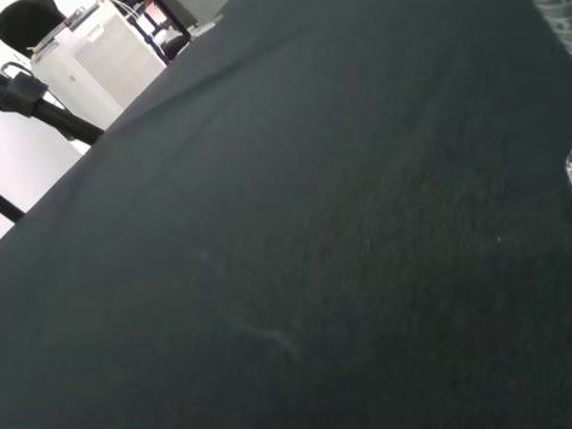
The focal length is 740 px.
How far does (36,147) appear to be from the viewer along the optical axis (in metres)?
2.71

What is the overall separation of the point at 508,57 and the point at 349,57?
131 mm

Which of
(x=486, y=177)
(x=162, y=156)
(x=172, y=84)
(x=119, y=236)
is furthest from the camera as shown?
(x=172, y=84)

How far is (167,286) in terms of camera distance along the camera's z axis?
0.30 m

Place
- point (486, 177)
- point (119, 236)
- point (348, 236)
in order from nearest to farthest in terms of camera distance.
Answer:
point (486, 177)
point (348, 236)
point (119, 236)

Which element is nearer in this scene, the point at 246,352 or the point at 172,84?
the point at 246,352

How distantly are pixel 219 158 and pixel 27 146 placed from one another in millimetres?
2468

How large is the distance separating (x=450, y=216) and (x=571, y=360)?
70mm

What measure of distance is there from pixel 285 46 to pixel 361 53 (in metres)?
0.13

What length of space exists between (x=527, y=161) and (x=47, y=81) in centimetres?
275.1

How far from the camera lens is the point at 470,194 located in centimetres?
20.6

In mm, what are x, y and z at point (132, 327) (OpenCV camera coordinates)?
(-62, 46, 296)

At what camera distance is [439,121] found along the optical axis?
0.25 metres

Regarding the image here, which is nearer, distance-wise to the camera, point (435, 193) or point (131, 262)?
point (435, 193)

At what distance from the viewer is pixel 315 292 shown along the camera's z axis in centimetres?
22.1

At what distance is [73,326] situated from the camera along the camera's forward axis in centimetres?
34.5

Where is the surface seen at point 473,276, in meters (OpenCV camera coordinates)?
(0.045, 0.015, 0.178)

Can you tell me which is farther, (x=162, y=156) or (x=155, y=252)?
(x=162, y=156)

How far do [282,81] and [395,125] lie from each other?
164 mm

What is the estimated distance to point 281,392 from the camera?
0.19 metres

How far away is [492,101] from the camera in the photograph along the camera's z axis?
239 millimetres

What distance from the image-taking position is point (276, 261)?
0.835ft

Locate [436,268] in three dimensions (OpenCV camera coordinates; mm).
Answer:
(39, 14, 190)
